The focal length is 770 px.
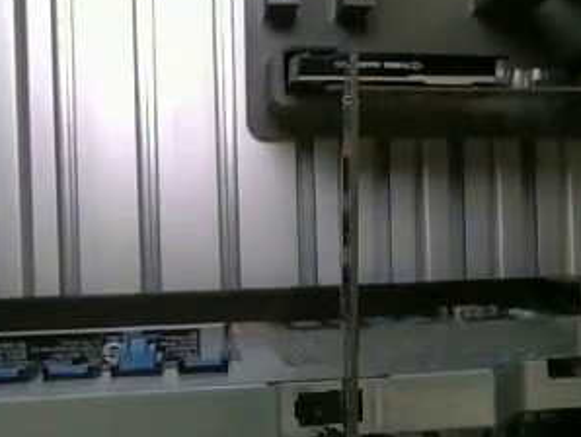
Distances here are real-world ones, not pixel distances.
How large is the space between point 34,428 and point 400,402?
4.06 inches

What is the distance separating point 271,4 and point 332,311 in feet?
0.487

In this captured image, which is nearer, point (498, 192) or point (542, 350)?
point (542, 350)

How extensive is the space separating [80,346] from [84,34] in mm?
151

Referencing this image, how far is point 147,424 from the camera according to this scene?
21.1 centimetres

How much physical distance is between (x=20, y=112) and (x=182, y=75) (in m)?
0.080

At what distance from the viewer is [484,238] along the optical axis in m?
0.401

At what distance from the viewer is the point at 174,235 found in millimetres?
380

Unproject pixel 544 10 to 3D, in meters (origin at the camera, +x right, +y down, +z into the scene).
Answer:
(0.132, -0.108, 0.401)

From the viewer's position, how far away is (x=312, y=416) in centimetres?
21.9

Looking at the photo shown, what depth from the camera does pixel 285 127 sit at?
38.8 cm

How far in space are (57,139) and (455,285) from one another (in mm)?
209

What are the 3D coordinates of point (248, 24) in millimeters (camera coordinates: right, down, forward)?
(-21, -96, 383)

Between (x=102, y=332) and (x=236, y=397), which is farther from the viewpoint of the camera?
(x=102, y=332)

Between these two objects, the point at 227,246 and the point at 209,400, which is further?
the point at 227,246

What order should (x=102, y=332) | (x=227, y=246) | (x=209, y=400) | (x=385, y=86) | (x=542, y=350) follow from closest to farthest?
1. (x=209, y=400)
2. (x=542, y=350)
3. (x=385, y=86)
4. (x=102, y=332)
5. (x=227, y=246)

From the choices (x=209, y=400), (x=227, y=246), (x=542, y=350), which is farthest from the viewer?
(x=227, y=246)

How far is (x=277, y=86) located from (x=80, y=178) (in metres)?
0.107

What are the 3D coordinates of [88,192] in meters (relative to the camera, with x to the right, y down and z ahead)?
(-0.098, -0.013, 0.375)

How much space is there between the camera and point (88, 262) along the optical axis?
0.374 meters

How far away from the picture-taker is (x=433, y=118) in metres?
0.398

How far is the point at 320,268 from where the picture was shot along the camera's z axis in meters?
0.389

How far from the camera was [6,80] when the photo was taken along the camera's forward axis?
1.219 ft
